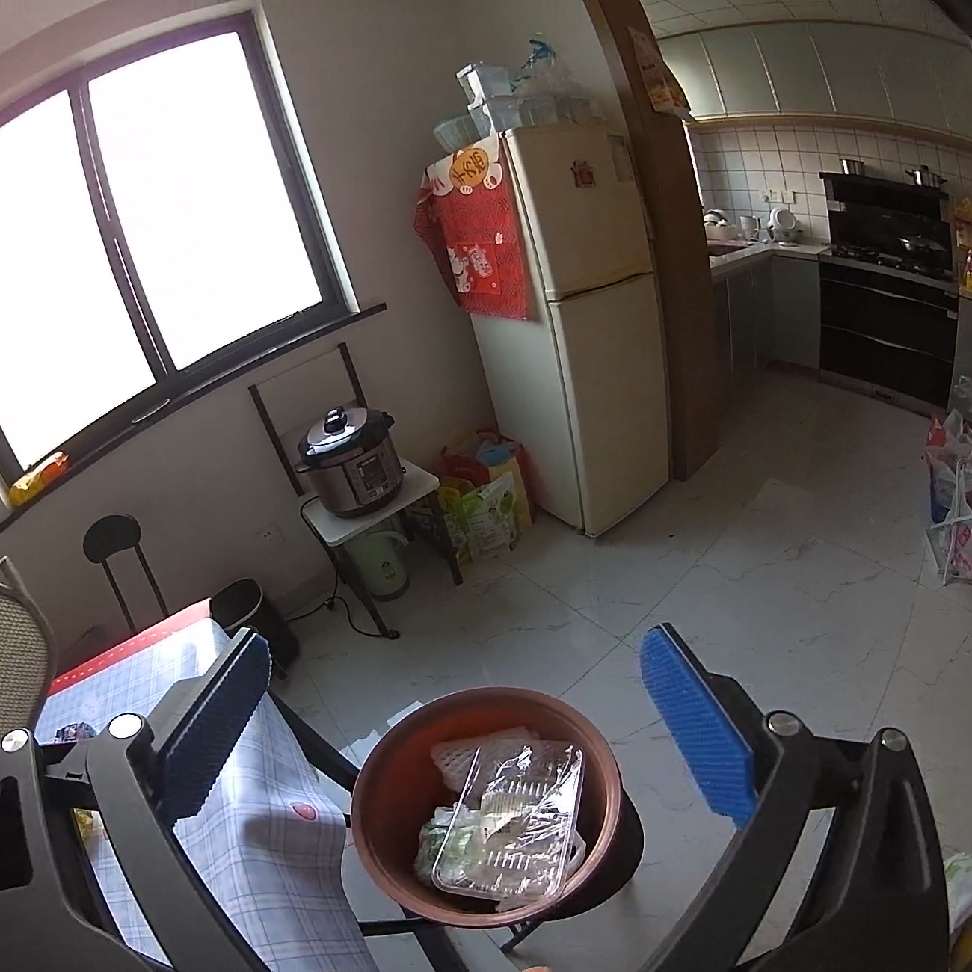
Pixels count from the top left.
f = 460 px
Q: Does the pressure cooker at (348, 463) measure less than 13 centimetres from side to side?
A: no
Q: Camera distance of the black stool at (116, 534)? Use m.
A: Roughly 1.087 metres.
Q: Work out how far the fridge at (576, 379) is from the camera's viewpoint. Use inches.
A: 50.6 inches.
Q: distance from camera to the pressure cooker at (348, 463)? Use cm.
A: The camera is 123.7 centimetres from the pressure cooker at (348, 463).
